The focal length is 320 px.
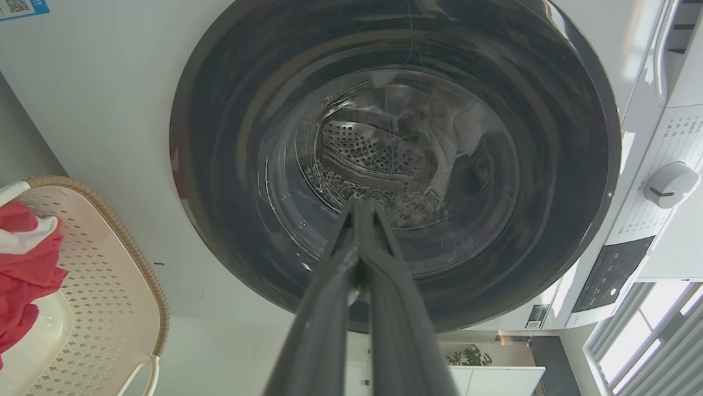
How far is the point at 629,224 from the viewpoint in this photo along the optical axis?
14.11 inches

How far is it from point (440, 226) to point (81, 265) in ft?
1.60

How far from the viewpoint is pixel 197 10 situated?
0.31 meters

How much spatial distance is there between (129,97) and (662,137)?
0.58 metres

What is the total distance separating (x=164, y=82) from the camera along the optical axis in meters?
0.35

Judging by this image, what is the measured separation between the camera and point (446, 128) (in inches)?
14.33

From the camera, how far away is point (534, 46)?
0.859ft

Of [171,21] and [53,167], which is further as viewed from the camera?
[53,167]

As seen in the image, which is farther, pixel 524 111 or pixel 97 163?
pixel 97 163

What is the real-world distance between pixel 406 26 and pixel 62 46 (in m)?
0.38

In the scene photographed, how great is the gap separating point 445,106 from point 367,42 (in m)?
0.11

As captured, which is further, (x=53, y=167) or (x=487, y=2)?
(x=53, y=167)

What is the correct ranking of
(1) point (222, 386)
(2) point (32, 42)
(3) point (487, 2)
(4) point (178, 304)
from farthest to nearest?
(1) point (222, 386)
(4) point (178, 304)
(2) point (32, 42)
(3) point (487, 2)

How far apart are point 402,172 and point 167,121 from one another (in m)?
0.29

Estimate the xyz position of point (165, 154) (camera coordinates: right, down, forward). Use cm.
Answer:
(-23.4, -5.4, 40.3)

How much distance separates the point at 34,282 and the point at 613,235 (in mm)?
664

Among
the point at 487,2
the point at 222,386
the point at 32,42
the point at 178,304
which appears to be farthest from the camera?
the point at 222,386

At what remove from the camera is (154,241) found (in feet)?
1.64

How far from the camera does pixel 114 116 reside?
38.6 centimetres

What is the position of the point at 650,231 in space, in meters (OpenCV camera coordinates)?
(0.360, 0.041, 0.364)

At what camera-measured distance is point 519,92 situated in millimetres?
292

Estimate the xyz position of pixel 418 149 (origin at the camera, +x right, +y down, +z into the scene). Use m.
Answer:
(0.085, -0.061, 0.400)

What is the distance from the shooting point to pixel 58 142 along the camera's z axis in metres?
0.42
